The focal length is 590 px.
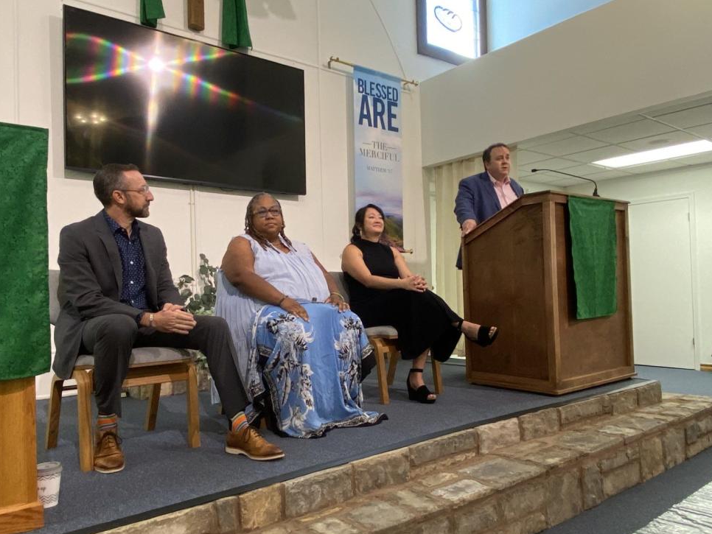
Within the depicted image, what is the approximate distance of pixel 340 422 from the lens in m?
2.31

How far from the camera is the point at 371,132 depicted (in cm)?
551

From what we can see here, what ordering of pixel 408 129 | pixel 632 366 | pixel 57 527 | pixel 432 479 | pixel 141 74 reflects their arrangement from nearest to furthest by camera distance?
pixel 57 527
pixel 432 479
pixel 632 366
pixel 141 74
pixel 408 129

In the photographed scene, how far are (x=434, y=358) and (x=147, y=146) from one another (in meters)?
2.53

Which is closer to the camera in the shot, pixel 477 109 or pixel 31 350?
pixel 31 350

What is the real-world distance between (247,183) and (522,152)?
8.85 ft

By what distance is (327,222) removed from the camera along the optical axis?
5.21 metres

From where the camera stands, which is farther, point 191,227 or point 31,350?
point 191,227

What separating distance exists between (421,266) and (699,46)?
2.97 metres

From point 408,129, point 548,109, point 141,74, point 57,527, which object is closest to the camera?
point 57,527

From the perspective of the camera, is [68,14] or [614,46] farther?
[614,46]

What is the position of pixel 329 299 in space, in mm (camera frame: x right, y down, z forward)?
(-116, 145, 2601)

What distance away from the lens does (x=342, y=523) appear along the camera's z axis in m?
1.62

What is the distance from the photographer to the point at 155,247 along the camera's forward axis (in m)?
2.30

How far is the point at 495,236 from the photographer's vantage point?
314 centimetres

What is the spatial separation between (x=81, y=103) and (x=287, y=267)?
2.23 meters

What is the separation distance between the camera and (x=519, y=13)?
6577mm

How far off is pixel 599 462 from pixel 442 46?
16.7ft

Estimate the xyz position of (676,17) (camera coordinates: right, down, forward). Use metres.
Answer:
(2.24, -1.74, 4.13)

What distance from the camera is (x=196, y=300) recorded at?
3.78m

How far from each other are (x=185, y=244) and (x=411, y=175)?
2.58m

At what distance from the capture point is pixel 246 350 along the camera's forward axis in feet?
7.58

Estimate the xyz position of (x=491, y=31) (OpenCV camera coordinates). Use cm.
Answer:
(158, -273, 687)
